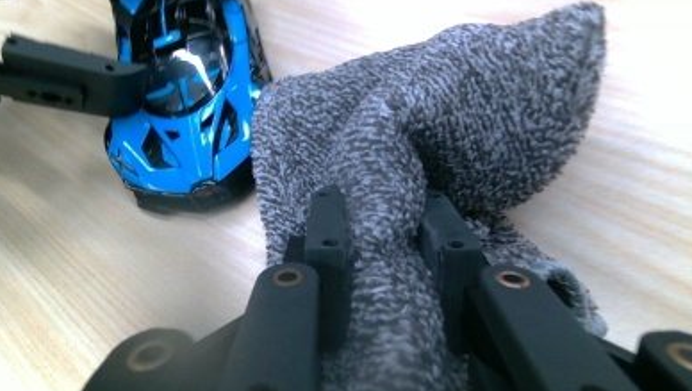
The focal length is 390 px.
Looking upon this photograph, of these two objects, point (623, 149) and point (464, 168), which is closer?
point (464, 168)

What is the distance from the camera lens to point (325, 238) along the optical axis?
74mm

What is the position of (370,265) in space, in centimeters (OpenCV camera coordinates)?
(0.5, 1.4, 7.7)

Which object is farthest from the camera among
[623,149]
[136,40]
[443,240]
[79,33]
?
[79,33]

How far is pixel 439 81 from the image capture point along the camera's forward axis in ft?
0.289

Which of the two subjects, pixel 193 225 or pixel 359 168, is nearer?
pixel 359 168

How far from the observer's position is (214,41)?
0.158m

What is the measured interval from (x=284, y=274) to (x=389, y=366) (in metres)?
0.023

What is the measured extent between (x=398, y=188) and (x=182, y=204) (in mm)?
92

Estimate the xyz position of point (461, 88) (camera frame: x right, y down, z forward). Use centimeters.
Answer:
(2.6, -2.4, 8.7)

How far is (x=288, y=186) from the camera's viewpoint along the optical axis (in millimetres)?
102

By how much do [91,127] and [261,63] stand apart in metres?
0.094

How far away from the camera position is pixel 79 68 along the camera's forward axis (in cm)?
12.7

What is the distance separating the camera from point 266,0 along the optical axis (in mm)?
212

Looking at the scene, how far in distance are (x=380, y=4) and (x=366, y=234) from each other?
0.511 ft

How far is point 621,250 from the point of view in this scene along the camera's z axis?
4.70 inches

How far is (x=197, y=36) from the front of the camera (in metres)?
0.157
